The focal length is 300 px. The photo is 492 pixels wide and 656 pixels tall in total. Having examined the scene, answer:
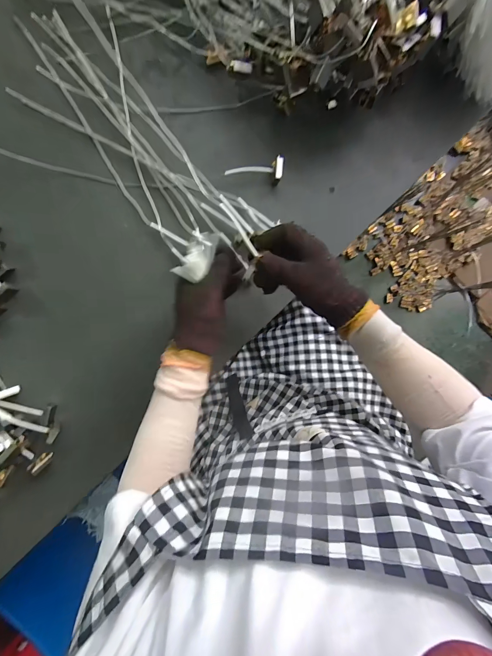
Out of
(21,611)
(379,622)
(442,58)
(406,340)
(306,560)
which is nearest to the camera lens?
(379,622)

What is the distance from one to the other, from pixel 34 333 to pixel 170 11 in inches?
23.27

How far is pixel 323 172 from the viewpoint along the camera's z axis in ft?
1.692

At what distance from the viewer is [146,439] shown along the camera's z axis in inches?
14.39

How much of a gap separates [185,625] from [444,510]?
18.1cm

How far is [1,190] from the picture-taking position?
0.509 meters

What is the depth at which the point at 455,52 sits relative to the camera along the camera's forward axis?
487 mm

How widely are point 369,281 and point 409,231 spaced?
0.261 m

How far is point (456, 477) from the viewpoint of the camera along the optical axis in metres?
0.298

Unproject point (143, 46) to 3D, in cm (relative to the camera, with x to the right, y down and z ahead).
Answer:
(-18.0, -49.4, 52.3)

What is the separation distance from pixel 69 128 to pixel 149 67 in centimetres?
17.8

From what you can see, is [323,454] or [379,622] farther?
[323,454]

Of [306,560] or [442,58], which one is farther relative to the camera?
[442,58]

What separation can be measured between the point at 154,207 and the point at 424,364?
0.476 meters

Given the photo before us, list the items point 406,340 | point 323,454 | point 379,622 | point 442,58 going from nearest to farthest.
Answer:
point 379,622, point 323,454, point 406,340, point 442,58

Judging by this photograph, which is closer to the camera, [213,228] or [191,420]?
[191,420]

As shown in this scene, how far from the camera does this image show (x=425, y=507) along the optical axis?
203mm

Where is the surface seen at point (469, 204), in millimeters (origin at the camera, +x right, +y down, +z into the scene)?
(924, -513, 1233)

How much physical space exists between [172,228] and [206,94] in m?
0.246

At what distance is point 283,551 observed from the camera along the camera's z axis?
188mm

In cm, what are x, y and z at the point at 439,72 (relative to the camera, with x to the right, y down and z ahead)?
(32.0, -42.2, 49.1)

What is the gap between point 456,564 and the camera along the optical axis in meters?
0.169

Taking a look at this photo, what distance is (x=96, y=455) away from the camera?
0.597m
